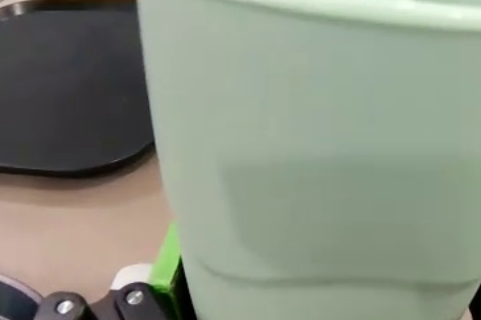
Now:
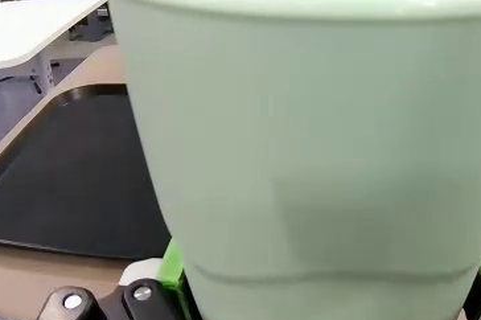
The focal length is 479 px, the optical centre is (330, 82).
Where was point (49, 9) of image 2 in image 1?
out of view
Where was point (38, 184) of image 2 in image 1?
out of view
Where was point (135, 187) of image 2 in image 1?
[80, 97]
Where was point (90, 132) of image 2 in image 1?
[32, 45]
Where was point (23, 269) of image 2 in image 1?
out of view
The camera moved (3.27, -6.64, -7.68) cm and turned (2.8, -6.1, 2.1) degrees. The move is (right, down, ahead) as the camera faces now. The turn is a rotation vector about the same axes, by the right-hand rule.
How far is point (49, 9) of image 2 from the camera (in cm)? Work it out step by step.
Match in image 1: out of view, so can't triangulate
Depth by eye ≈ 115.2 cm
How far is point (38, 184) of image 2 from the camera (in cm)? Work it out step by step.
Match in image 1: out of view, so can't triangulate
Depth by eye ≈ 41.9 cm
